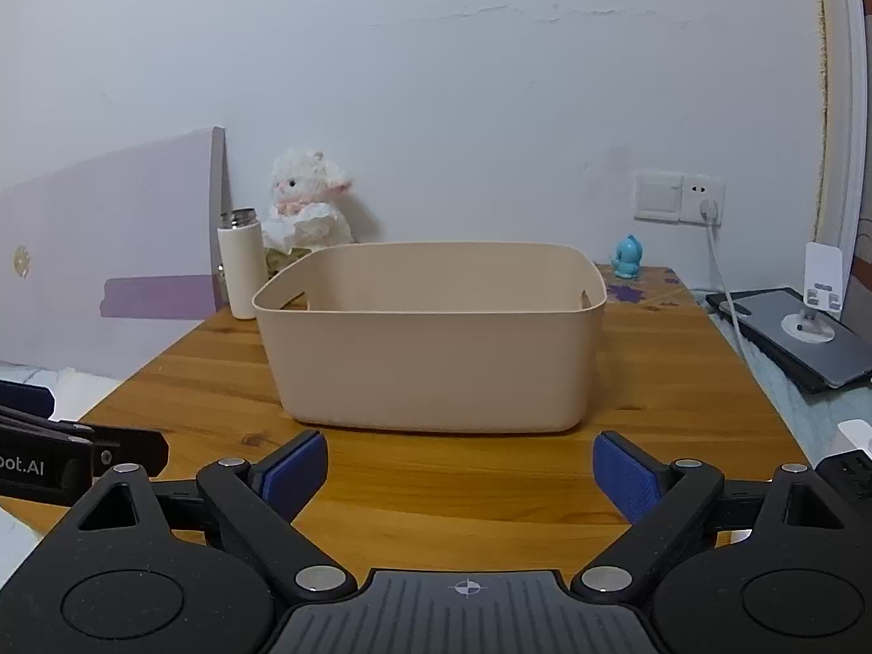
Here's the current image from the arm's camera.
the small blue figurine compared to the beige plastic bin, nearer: beige plastic bin
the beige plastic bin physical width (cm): 26.4
